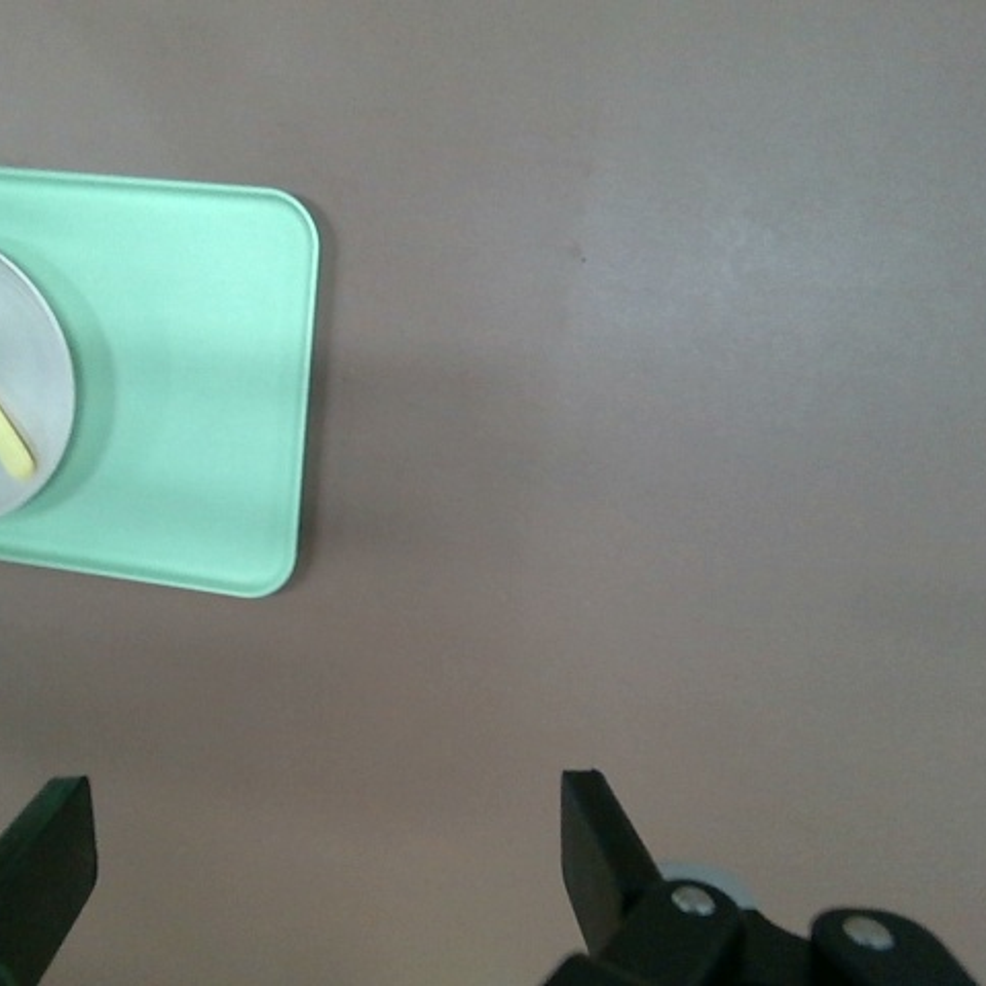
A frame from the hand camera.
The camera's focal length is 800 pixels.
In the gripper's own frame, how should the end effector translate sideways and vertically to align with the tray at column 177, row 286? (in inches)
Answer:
left by 4.6 in and up by 6.1 in
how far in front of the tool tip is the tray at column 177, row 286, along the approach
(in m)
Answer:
0.374 m
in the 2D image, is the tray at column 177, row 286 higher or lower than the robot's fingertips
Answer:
higher
